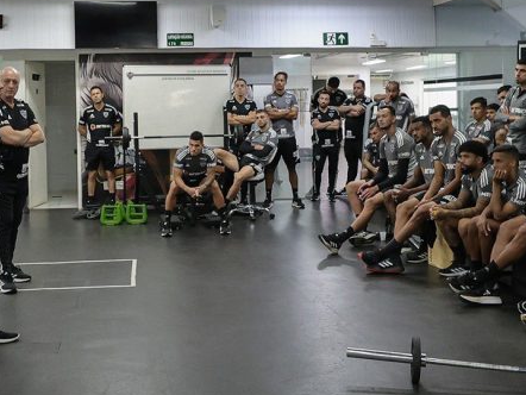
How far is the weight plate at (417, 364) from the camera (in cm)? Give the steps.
Opposite edges: (417, 337), (417, 391)
Physical size ~ 23.4 cm
Size in pixels = 391 - 337 = 54 px
Focal length ~ 830 px
Depth = focal length * physical size / size in pixels = 830 * 23.4 / 54 = 359.7 cm
